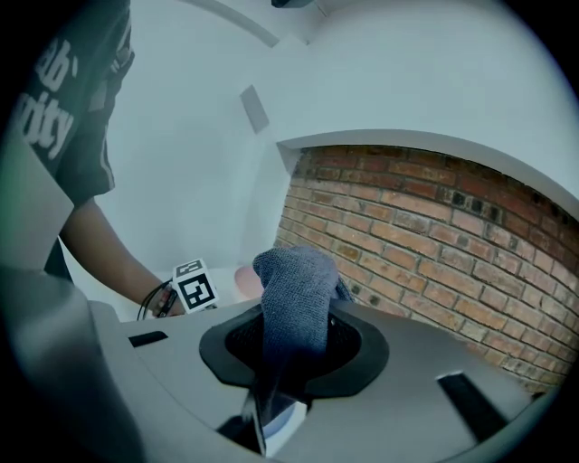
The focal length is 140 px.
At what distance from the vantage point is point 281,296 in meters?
0.075

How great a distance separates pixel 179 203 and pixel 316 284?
72.1 cm

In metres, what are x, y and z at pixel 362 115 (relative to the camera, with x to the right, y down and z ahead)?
(0.226, -0.359, 0.322)

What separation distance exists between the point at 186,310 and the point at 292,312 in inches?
8.65

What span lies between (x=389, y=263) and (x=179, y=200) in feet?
2.931

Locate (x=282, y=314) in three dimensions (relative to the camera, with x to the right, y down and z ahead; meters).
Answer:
(-0.004, 0.049, 0.073)

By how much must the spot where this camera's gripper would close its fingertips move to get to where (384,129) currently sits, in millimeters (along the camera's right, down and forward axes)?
(272, -334, 178)

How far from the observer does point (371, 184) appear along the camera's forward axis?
443 millimetres

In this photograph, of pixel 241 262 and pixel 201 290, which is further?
pixel 241 262

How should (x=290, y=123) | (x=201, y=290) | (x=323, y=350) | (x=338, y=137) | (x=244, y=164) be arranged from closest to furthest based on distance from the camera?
(x=323, y=350) < (x=201, y=290) < (x=338, y=137) < (x=290, y=123) < (x=244, y=164)

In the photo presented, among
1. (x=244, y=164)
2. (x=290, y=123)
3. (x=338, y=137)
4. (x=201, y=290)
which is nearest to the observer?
(x=201, y=290)

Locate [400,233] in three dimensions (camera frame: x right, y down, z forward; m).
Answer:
(0.355, 0.010, 0.371)

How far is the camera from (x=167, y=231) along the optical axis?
0.521 meters

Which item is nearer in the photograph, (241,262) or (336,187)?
(336,187)

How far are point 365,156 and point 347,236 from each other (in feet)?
1.050

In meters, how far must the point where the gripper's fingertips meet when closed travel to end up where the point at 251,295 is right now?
0.477

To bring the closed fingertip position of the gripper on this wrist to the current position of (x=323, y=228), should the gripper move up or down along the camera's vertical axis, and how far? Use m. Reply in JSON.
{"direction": "up", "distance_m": 0.063}

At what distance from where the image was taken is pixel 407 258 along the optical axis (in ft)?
1.145

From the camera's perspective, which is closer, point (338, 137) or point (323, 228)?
point (338, 137)

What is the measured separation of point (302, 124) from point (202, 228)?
666 mm

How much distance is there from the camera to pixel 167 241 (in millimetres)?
531

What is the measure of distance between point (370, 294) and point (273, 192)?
0.638 m

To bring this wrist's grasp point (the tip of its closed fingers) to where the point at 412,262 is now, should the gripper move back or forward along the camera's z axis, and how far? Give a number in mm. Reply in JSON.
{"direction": "forward", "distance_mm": 229}

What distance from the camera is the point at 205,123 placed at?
0.498 metres

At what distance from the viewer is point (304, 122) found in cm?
48.4

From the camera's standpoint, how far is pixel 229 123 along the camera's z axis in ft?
1.792

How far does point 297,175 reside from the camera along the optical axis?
0.705 meters
